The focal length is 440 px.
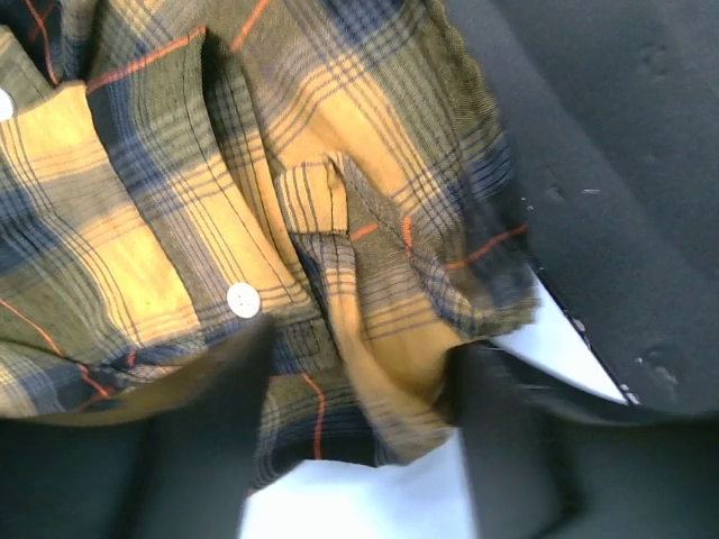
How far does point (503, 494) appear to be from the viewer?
3.61 inches

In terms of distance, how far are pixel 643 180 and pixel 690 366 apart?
59 millimetres

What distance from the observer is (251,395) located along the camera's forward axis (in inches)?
4.76

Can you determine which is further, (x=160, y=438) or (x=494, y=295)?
(x=494, y=295)

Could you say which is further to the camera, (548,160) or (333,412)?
(333,412)

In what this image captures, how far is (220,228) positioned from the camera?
5.78 inches

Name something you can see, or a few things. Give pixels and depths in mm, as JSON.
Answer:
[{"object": "hem", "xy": [383, 371], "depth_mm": 135}]

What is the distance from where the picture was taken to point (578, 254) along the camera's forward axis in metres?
0.134

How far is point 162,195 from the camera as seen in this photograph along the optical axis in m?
0.151

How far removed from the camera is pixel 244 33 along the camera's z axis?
137 mm

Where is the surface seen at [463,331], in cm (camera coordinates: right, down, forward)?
(2.9, 1.9, 12.5)

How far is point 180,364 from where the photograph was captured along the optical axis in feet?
0.603

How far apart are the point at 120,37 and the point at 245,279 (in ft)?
0.303

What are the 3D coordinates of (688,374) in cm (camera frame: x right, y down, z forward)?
(9.9, 3.4, 13.3)

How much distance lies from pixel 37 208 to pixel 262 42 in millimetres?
113

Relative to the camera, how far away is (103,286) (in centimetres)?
18.2

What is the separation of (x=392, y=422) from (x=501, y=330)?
44 millimetres

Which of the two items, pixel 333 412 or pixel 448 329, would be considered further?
pixel 333 412
